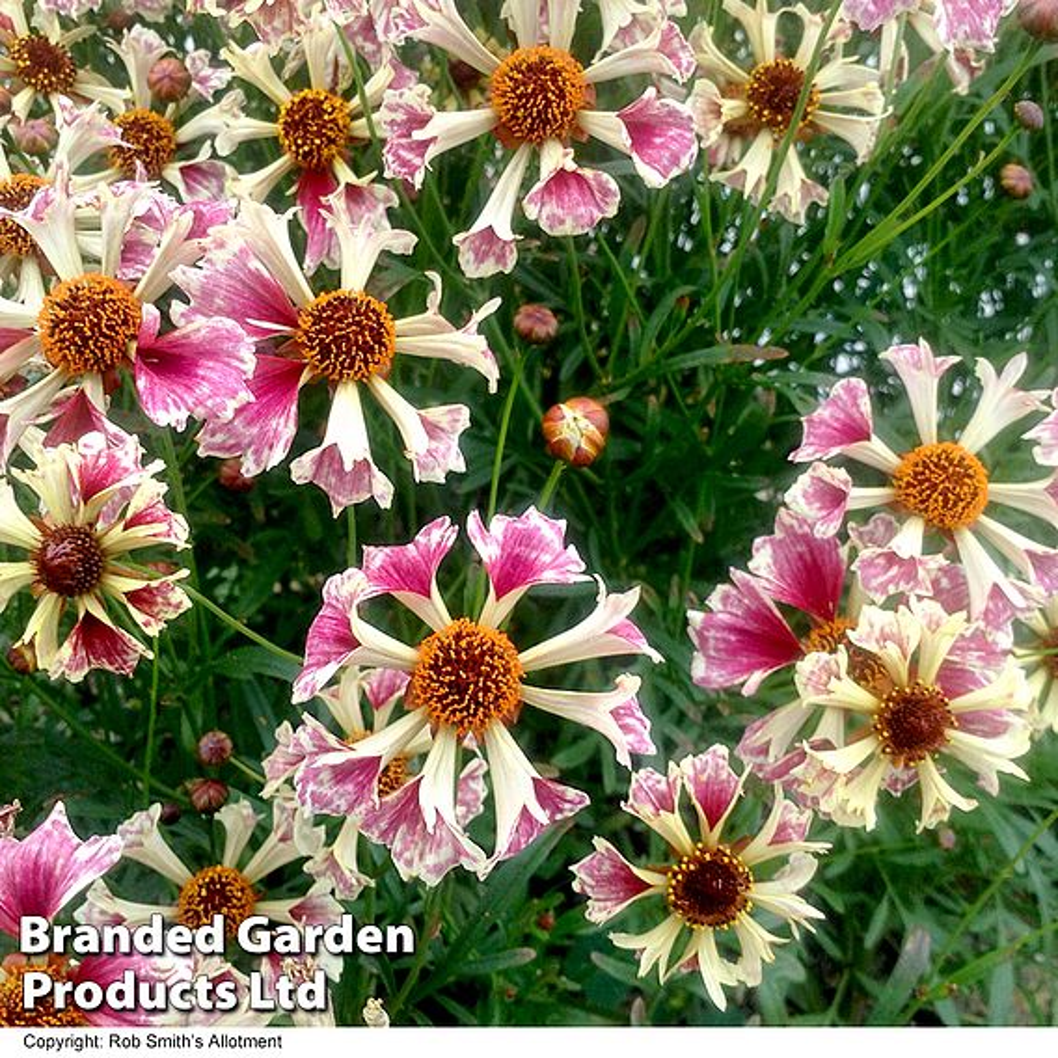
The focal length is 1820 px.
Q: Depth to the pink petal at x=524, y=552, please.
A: About 0.234 m
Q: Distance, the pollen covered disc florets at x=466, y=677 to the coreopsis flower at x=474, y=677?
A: About 0.001 m
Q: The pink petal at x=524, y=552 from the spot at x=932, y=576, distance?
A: About 0.060 m
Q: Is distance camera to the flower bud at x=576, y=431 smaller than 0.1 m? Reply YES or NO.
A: NO
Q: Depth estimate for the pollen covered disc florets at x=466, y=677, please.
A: About 0.236 m
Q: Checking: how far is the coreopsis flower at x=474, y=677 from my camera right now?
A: About 0.237 m
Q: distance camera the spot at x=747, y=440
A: About 0.295 m
